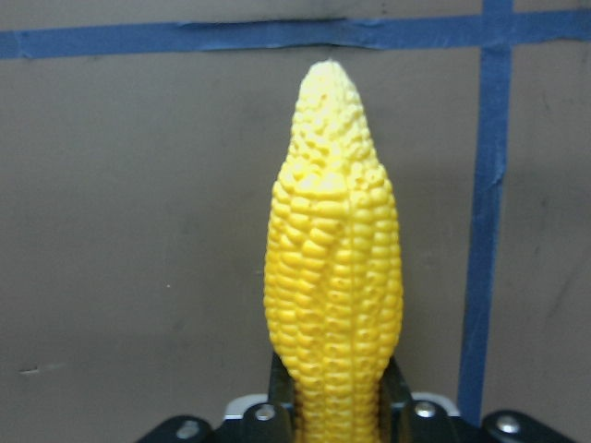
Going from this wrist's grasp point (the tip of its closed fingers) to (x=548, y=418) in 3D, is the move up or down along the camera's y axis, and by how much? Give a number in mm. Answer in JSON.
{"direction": "down", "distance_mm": 23}

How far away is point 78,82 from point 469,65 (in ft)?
0.47

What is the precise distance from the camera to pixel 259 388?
18.5cm

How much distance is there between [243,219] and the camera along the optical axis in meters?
0.17

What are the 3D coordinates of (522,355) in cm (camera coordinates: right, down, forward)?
(8.9, 5.4, 17.0)

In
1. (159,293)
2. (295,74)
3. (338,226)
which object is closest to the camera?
(338,226)

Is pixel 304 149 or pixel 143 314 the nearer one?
pixel 304 149

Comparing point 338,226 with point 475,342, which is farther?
point 475,342

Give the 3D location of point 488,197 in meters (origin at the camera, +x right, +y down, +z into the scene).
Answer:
(0.070, -0.008, 0.158)

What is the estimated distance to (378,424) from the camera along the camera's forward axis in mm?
137

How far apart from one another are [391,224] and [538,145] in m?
0.07

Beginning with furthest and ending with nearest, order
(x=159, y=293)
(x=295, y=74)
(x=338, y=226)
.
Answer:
1. (x=159, y=293)
2. (x=295, y=74)
3. (x=338, y=226)

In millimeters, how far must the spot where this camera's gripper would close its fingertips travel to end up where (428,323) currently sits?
45

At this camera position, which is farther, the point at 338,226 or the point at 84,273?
the point at 84,273

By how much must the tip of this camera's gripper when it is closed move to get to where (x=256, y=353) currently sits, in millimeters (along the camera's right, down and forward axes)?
(-30, -2, 21)

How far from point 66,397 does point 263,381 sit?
3.67 inches

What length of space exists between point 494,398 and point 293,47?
0.16 m

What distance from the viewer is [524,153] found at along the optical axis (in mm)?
153

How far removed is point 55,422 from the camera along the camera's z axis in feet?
0.66

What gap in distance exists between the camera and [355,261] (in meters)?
0.12

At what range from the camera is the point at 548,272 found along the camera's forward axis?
0.16 metres

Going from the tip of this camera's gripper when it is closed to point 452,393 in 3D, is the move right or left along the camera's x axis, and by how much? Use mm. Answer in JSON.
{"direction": "right", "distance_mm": 51}

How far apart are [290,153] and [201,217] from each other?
0.06 meters

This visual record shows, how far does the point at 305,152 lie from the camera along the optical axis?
0.400ft

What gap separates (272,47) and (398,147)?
0.06 meters

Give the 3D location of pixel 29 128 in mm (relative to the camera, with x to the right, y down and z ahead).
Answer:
(-107, -37, 169)

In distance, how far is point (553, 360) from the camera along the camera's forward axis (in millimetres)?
169
